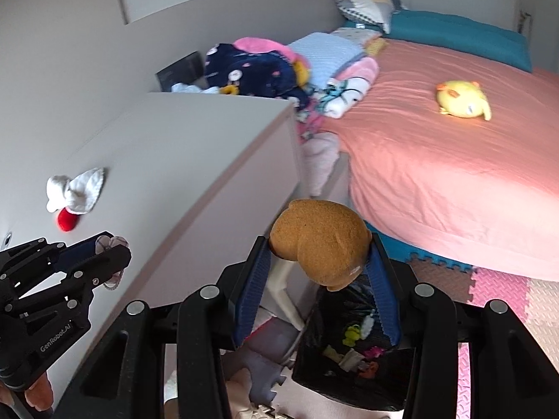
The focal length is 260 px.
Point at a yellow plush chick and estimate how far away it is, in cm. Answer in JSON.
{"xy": [462, 99], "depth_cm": 79.0}
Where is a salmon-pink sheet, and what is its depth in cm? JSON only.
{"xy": [537, 190], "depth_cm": 58.1}
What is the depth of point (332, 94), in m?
0.860
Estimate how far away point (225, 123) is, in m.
0.395
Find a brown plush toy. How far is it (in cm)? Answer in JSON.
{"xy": [321, 234], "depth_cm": 10.3}
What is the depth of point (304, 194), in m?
0.574
